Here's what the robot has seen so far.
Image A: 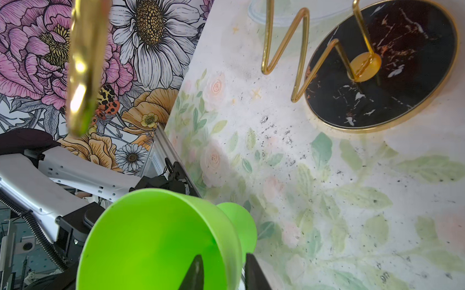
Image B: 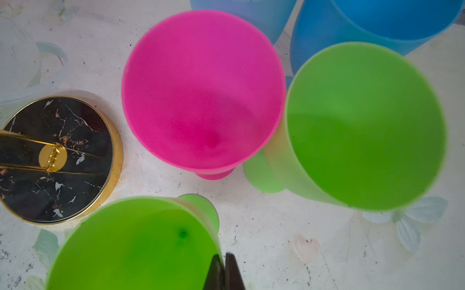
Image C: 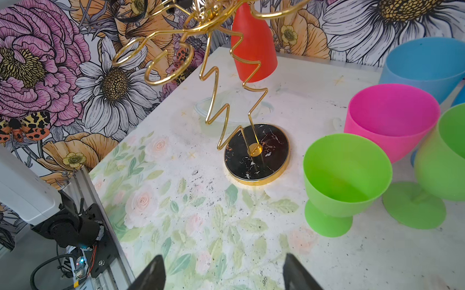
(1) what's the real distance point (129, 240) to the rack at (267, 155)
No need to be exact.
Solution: 383 mm.
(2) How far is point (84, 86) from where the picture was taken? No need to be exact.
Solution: 582 mm.
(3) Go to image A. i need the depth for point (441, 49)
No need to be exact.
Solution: 213 mm.
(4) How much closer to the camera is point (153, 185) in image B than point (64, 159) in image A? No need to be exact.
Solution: 116 mm.
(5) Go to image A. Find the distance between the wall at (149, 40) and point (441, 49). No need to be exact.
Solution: 615 mm.
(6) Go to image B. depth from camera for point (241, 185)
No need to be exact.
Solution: 250 mm.
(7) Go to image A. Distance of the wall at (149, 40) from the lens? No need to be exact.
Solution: 561 mm.
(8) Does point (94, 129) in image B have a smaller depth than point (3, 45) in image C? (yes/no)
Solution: Yes.
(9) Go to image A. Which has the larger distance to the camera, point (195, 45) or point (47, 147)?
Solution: Point (195, 45).
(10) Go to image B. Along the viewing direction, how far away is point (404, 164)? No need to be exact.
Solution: 109 mm.
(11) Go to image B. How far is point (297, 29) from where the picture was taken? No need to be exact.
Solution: 150 mm.
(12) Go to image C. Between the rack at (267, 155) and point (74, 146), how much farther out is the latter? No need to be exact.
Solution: 196 mm.
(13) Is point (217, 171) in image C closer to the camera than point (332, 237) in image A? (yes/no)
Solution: No.
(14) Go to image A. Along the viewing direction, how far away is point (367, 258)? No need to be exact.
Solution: 236 mm.
